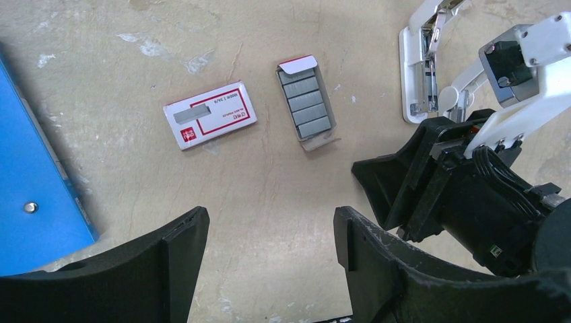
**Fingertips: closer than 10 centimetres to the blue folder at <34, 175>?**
nope

